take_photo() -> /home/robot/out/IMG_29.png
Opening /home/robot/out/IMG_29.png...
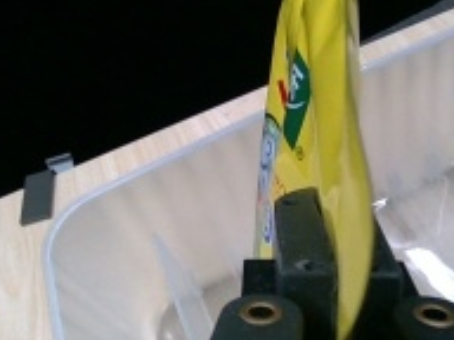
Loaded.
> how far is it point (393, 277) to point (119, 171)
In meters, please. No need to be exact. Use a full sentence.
The real-world distance between point (393, 277) and point (119, 171) is approximately 0.31 m.
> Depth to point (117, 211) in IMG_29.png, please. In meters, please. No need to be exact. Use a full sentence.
The distance between the camera and point (117, 211) in IMG_29.png comes out to 0.23 m.
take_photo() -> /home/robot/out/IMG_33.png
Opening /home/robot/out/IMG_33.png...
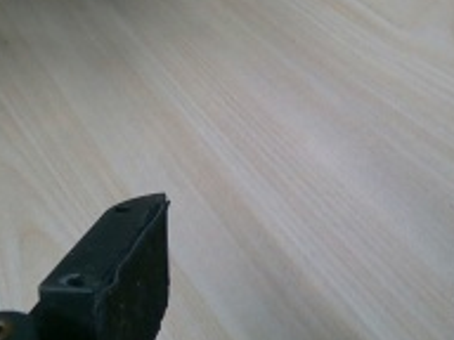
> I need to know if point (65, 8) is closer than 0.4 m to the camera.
Yes
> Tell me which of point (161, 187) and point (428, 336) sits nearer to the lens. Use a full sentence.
Checking point (161, 187) against point (428, 336), the one with less depth is point (428, 336).
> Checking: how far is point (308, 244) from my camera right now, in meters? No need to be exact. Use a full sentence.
The depth of point (308, 244) is 0.16 m.
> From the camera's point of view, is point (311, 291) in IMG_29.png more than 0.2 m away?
No
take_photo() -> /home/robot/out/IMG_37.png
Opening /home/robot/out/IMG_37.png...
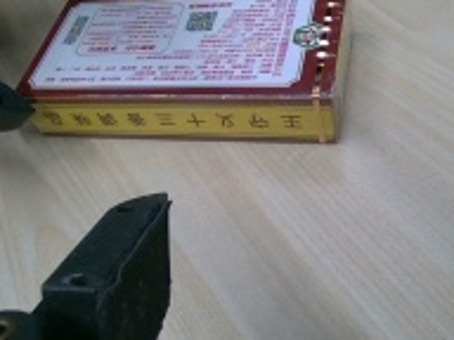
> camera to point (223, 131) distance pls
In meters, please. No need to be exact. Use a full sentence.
From where the picture was taken, point (223, 131) is about 0.19 m away.
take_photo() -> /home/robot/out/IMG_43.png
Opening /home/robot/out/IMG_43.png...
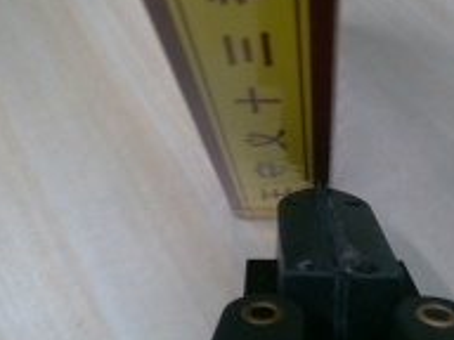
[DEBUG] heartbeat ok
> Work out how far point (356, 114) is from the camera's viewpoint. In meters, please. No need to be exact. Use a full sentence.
In camera coordinates, point (356, 114) has a depth of 0.13 m.
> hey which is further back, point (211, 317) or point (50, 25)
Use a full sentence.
Of point (211, 317) and point (50, 25), the more remote from the camera is point (50, 25).
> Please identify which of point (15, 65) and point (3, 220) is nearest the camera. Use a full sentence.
Between point (15, 65) and point (3, 220), the lens is nearest to point (3, 220).
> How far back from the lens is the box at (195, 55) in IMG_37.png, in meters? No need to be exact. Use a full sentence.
The camera sees the box at (195, 55) in IMG_37.png at a depth of 0.19 m.
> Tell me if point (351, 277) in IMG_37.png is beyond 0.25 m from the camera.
No
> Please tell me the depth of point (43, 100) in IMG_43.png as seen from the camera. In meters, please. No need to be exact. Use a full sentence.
The range from the camera to point (43, 100) in IMG_43.png is 0.15 m.
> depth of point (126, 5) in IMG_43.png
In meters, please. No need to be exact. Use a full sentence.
The distance between the lens and point (126, 5) in IMG_43.png is 0.16 m.
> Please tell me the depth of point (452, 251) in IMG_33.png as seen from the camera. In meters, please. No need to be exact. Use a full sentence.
The distance from the camera to point (452, 251) in IMG_33.png is 0.15 m.
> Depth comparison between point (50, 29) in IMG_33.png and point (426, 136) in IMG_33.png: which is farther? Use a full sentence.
Of point (50, 29) in IMG_33.png and point (426, 136) in IMG_33.png, the more distant from the viewpoint is point (50, 29) in IMG_33.png.
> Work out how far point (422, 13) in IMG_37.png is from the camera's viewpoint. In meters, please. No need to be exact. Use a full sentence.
The distance between the camera and point (422, 13) in IMG_37.png comes out to 0.21 m.
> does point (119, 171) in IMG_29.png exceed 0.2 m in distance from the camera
Yes
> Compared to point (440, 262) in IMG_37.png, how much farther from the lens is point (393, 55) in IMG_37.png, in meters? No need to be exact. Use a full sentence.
From the viewpoint, point (393, 55) in IMG_37.png is farther than point (440, 262) in IMG_37.png by approximately 0.05 m.
